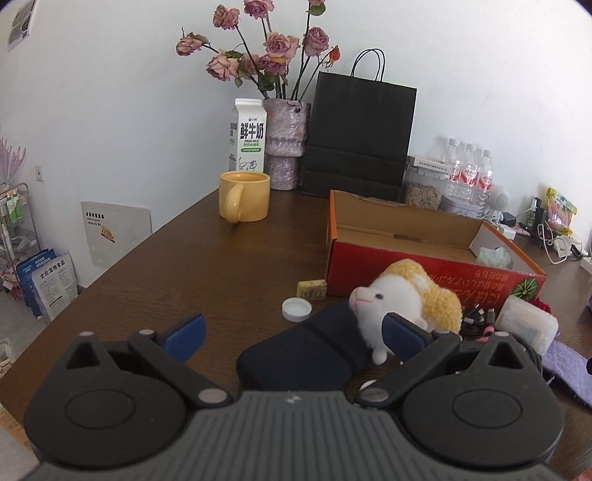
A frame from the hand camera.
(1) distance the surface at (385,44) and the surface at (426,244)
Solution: Roughly 57.9 centimetres
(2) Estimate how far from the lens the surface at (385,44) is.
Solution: Roughly 59.8 centimetres
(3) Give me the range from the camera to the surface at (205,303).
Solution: Roughly 28.7 centimetres
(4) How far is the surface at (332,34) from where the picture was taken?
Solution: Roughly 61.0 centimetres
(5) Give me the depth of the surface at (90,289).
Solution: Roughly 27.0 centimetres
